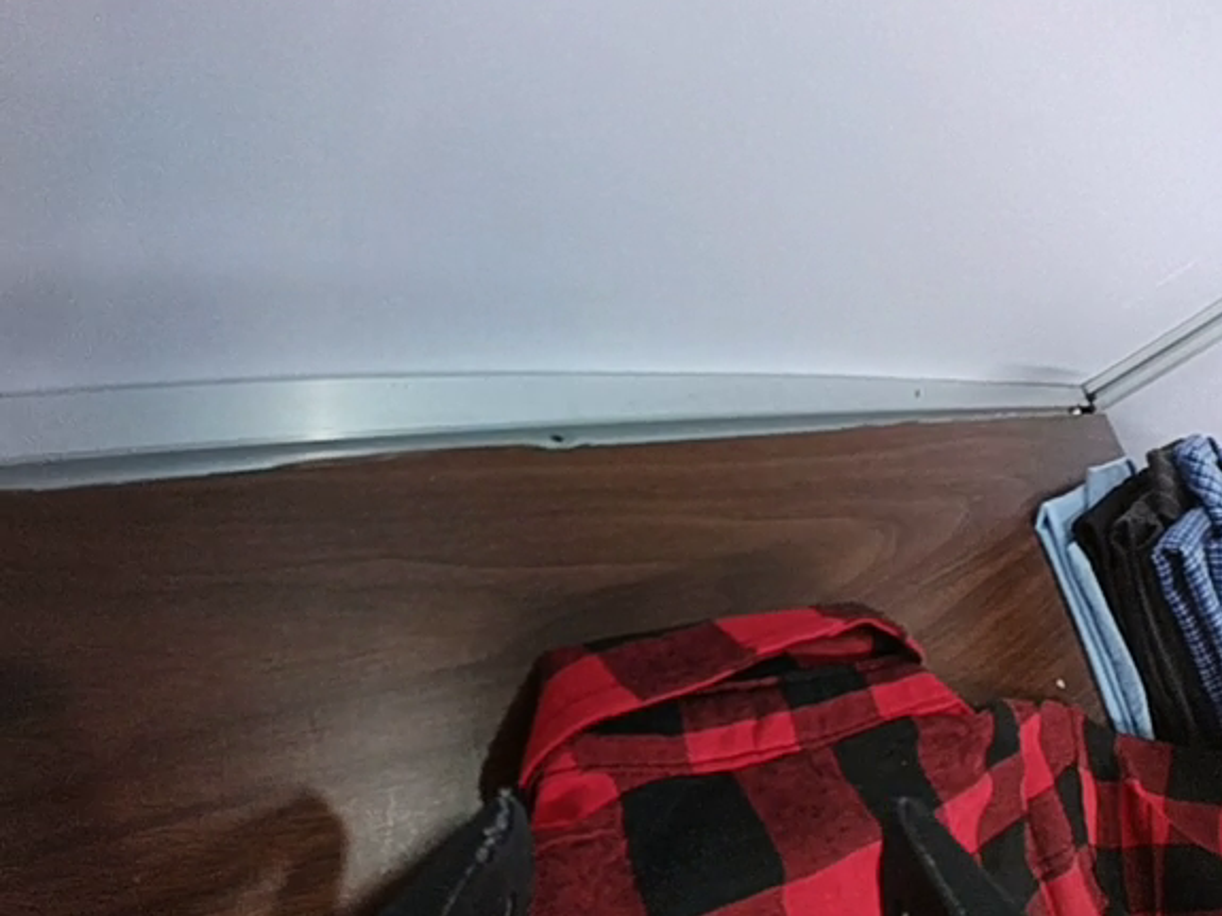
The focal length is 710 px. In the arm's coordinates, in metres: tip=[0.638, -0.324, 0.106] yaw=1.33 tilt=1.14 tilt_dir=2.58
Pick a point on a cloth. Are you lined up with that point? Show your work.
Cloth: at (715, 772)
Where the gripper would land if lowered straight down: (497, 851)
Gap right in the picture ≈ 0.053 m
Gap up in the picture ≈ 0.025 m
Picture right, in the arm's axes = (cos(yaw), sin(yaw)) = (cos(1.33), sin(1.33)) = (0.238, 0.971)
Picture up, in the arm's axes = (-sin(yaw), cos(yaw)) = (-0.971, 0.238)
Move = gap right × picture right + gap up × picture up = 0.053 × (0.238, 0.971) + 0.025 × (-0.971, 0.238) = (-0.012, 0.057) m
Target = tip + move = (0.638, -0.324) + (-0.012, 0.057) = (0.626, -0.267) m
Length of the move = √((-0.012)² + 0.057²) = 0.058 m
Lined up (within 0.02 m)? 0.058 ≥ 0.02, so no
